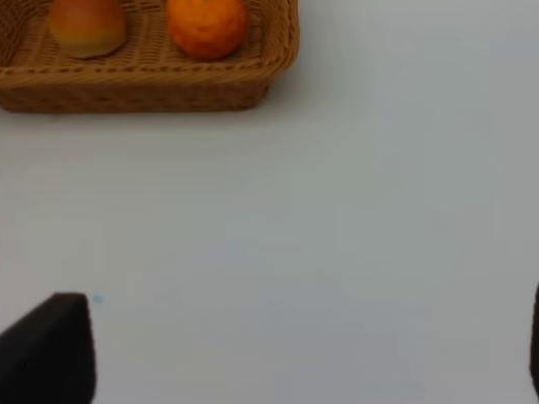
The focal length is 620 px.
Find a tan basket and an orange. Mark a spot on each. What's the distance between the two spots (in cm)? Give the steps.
Tan basket: at (34, 78), depth ≈ 47.8 cm
Orange: at (205, 11), depth ≈ 53.6 cm
Difference across the image ≈ 13.9 cm
Depth difference = 53.6 − 47.8 = 5.8 cm
Total distance = √(difference across the image² + depth difference²) = √(13.9² + 5.8²) = 15.1 cm
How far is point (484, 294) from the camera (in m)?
0.415
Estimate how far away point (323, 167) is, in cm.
49.7
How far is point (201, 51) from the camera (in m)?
0.550
